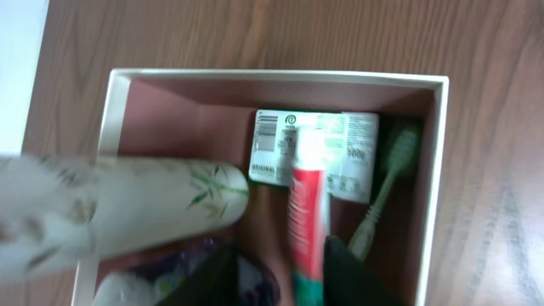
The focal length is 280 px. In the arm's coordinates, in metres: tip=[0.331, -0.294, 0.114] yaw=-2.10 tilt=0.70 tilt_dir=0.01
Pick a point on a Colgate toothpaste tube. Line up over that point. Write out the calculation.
Colgate toothpaste tube: at (308, 195)
Spot straight below the gripper: (321, 225)
Error right in the picture ≈ -0.007 m
Error up in the picture ≈ 0.018 m
Picture right, in the arm's axes = (cos(yaw), sin(yaw)) = (cos(-2.10), sin(-2.10)) = (-0.505, -0.863)
Picture up, in the arm's axes = (-sin(yaw), cos(yaw)) = (0.863, -0.505)
Move = error right × picture right + error up × picture up = -0.007 × (-0.505, -0.863) + 0.018 × (0.863, -0.505) = (0.019, -0.003) m
Target = tip + move = (0.331, -0.294) + (0.019, -0.003) = (0.350, -0.297) m
Length of the move = √(0.019² + (-0.003)²) = 0.019 m
Lined up already (within 0.02 m)? 0.019 < 0.02, so yes
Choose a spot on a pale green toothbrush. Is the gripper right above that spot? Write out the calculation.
Pale green toothbrush: at (401, 160)
Spot straight below the gripper: (321, 225)
Error right in the picture ≈ 0.045 m
Error up in the picture ≈ 0.039 m
Picture right, in the arm's axes = (cos(yaw), sin(yaw)) = (cos(-2.10), sin(-2.10)) = (-0.505, -0.863)
Picture up, in the arm's axes = (-sin(yaw), cos(yaw)) = (0.863, -0.505)
Move = error right × picture right + error up × picture up = 0.045 × (-0.505, -0.863) + 0.039 × (0.863, -0.505) = (0.011, -0.059) m
Target = tip + move = (0.331, -0.294) + (0.011, -0.059) = (0.342, -0.353) m
Length of the move = √(0.011² + (-0.059)²) = 0.060 m
Lined up (within 0.02 m)? 0.060 ≥ 0.02, so no
